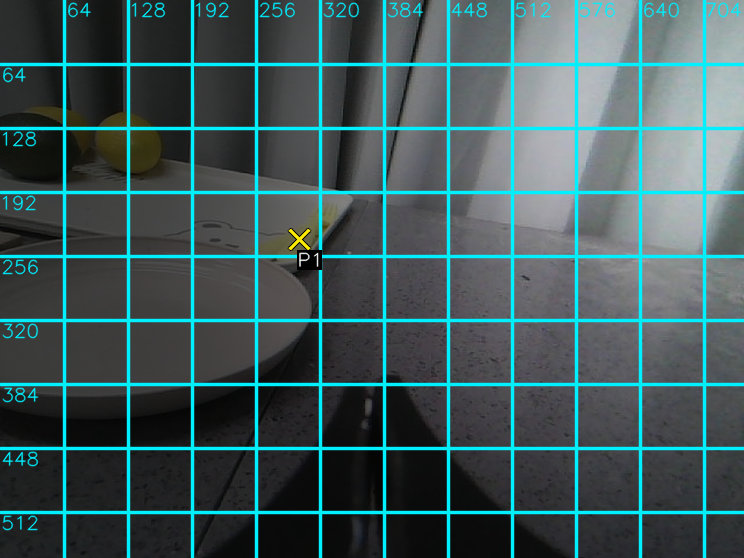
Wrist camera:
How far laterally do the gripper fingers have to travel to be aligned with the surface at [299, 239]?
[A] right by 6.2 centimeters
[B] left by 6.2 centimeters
[B]
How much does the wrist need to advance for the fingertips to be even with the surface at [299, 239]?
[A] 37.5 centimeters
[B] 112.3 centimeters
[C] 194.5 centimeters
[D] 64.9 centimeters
[A]
